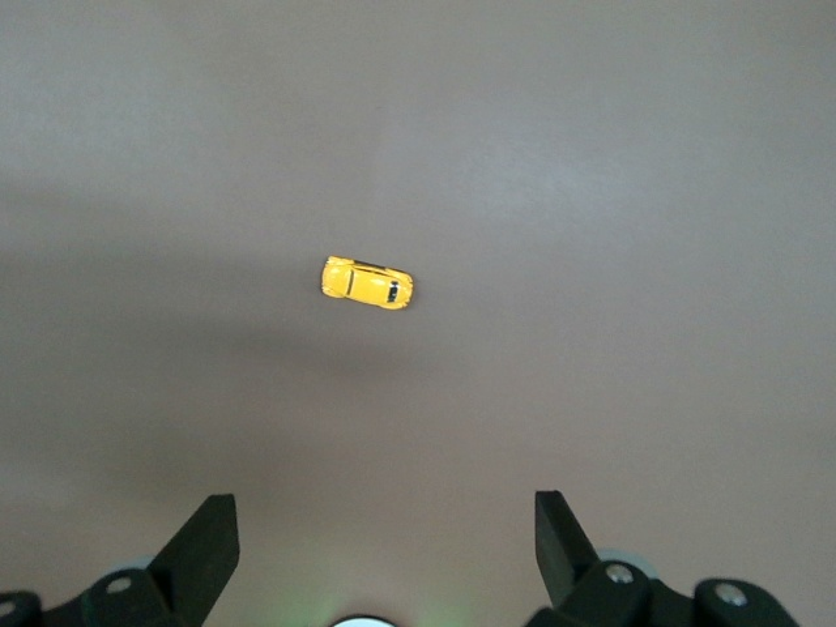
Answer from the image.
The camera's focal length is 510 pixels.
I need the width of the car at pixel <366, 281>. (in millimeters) 44 millimeters
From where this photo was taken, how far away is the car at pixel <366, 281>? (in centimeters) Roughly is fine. 57 centimeters
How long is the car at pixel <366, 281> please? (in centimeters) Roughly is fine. 11 centimeters
